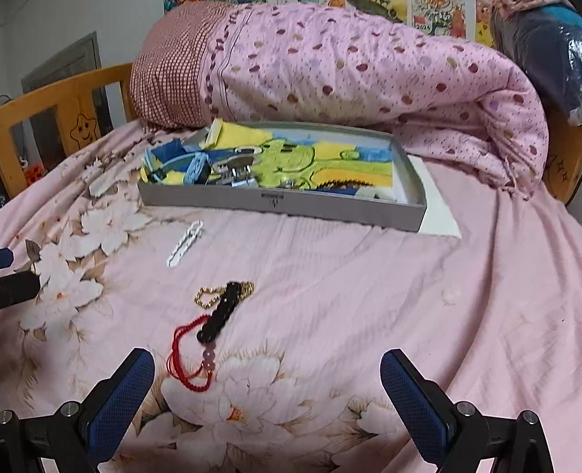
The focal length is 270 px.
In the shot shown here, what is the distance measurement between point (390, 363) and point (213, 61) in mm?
559

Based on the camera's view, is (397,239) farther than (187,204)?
No

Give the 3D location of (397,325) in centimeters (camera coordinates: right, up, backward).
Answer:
(8.0, -6.3, -18.1)

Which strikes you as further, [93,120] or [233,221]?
[93,120]

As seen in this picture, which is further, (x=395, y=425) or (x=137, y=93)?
(x=137, y=93)

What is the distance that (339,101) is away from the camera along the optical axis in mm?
414

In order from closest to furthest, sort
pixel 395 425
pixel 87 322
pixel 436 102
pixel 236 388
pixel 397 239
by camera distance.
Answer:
pixel 395 425, pixel 236 388, pixel 87 322, pixel 397 239, pixel 436 102

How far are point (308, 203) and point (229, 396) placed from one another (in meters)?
0.196

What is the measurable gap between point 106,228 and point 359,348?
30.5 centimetres

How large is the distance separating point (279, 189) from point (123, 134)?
1.638 ft

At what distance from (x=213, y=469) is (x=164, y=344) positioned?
0.094 metres

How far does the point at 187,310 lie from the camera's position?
190 millimetres

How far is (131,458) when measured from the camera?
0.305 ft

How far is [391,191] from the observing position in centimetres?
25.8

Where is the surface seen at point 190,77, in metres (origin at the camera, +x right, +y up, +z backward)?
(-0.191, 0.333, -0.457)

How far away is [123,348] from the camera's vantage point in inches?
6.05

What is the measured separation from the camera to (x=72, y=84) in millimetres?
393

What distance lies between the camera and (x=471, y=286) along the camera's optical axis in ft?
0.682

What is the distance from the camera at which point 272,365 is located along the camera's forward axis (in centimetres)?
15.8

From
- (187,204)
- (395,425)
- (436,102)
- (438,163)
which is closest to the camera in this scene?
(395,425)

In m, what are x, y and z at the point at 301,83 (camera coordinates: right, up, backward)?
(0.023, 0.266, -0.417)

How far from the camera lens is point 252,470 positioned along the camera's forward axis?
0.099 m

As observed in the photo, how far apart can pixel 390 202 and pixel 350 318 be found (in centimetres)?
13.1
